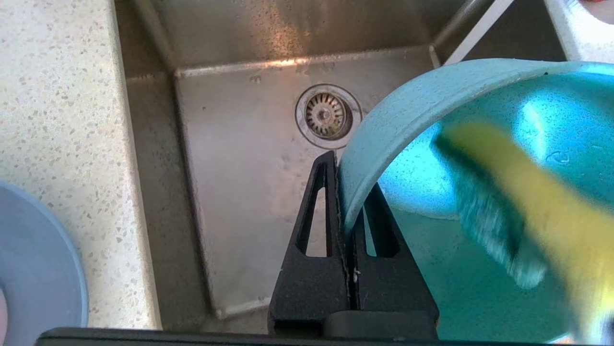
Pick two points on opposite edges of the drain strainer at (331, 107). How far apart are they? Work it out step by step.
Physical size ≈ 10.0 cm
Edge pixels: (310, 141), (343, 89)
Apparent size = sqrt((343 - 310)^2 + (141 - 89)^2) = 62 px
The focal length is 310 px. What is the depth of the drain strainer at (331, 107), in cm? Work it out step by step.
Depth = focal length * physical size / apparent size = 310 * 10.0 / 62 = 50.0 cm
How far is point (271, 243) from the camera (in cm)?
44.9
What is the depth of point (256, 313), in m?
0.417
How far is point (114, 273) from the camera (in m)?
0.217
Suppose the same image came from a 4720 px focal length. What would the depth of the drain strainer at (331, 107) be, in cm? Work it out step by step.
Depth = focal length * physical size / apparent size = 4720 * 10.0 / 62 = 761.3 cm
